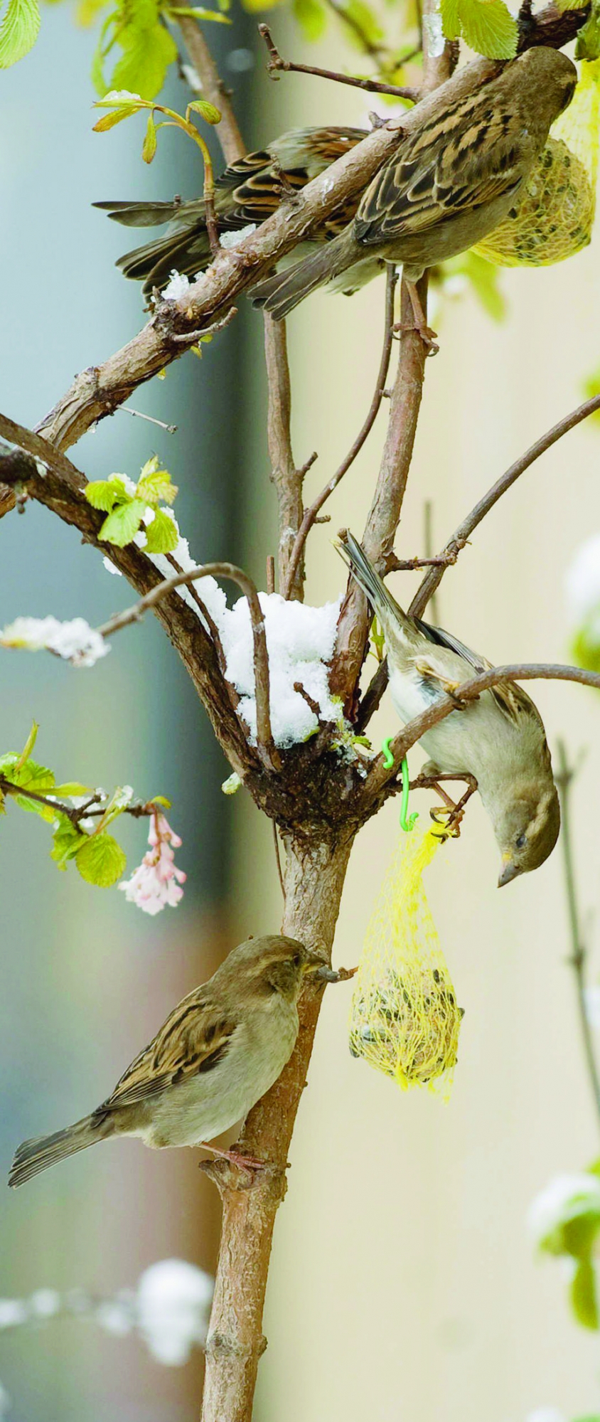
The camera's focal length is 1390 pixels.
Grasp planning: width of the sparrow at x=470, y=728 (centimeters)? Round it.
approximately 5 centimeters
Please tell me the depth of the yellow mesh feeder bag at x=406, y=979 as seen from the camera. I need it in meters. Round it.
approximately 0.53 meters
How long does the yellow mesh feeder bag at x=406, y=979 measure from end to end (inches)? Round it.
approximately 4 inches
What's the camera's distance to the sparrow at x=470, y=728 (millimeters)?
approximately 530 millimeters
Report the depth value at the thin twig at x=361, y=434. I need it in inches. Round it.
approximately 23 inches
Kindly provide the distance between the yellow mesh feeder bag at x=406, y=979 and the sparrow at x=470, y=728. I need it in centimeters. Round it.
approximately 10 centimeters
